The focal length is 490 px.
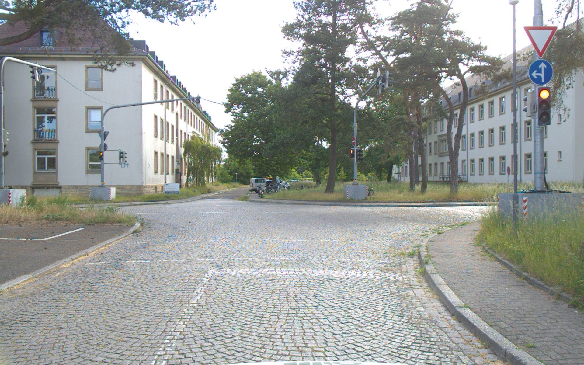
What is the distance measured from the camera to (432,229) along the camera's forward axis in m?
15.7

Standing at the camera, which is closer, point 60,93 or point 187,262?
point 187,262

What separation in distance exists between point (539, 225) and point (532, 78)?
12.1 ft

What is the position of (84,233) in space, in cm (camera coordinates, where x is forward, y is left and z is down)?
(1397, 605, 146)

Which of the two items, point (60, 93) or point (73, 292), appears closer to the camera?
point (73, 292)

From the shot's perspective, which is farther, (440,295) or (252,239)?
(252,239)

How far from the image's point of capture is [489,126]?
63937mm

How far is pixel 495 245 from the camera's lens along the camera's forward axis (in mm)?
9823

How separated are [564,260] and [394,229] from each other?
872 centimetres

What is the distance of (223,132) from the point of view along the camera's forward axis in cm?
5293

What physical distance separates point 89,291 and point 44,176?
4118 cm

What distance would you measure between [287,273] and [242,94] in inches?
1906

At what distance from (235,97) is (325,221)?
120 ft

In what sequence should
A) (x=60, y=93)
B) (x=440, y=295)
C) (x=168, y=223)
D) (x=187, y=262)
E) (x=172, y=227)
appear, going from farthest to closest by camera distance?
(x=60, y=93)
(x=168, y=223)
(x=172, y=227)
(x=187, y=262)
(x=440, y=295)

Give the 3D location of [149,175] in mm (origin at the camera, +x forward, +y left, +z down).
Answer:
(46163, 13842, -351)

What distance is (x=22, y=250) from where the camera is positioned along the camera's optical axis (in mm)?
10796

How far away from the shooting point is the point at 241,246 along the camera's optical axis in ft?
37.2

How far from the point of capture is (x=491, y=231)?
11540 mm

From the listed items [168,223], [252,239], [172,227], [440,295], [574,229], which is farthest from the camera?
[168,223]

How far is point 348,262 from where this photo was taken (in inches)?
365

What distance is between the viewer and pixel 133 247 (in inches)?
449

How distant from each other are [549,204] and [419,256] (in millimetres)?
2698

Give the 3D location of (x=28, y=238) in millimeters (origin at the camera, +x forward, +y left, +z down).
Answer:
(12871, 7045, 1462)
